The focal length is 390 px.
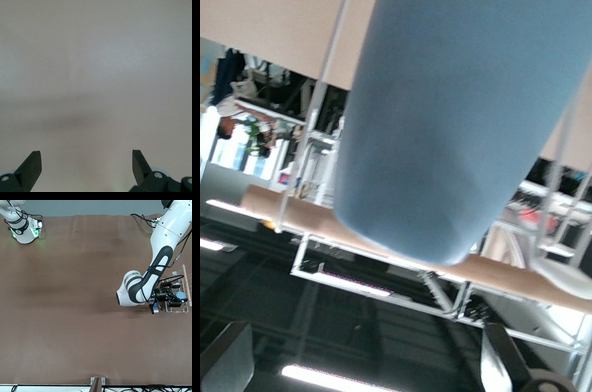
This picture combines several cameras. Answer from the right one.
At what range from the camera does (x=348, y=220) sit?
0.149 m

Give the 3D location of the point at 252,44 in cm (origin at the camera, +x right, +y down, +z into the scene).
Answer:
(-26.2, -27.5, 70.4)

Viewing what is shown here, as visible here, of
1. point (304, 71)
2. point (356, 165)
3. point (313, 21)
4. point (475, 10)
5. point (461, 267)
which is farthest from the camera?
point (304, 71)

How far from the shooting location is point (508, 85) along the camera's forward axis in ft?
0.414

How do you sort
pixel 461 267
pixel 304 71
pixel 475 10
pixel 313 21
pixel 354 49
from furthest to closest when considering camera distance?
pixel 304 71, pixel 354 49, pixel 313 21, pixel 461 267, pixel 475 10

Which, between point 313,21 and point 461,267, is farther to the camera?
point 313,21

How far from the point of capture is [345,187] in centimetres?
14.9

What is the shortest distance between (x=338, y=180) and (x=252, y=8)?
0.443 metres

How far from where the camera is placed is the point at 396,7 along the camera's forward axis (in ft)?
0.432

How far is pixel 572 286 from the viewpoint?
146mm

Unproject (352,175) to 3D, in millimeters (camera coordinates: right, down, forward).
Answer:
(-16, -8, 146)

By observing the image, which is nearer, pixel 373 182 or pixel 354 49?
pixel 373 182

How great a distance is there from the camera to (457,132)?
13.0cm

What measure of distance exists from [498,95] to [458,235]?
0.050m

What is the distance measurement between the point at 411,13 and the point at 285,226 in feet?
0.334

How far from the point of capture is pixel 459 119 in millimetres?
129

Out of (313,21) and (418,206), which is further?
(313,21)

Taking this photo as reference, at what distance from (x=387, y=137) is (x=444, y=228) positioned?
38mm

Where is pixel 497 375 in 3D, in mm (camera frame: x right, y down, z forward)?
(33, 59, 127)

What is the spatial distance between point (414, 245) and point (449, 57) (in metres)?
0.065

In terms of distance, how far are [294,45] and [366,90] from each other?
0.535 m

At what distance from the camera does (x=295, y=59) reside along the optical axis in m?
0.723

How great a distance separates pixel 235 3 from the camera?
0.494m
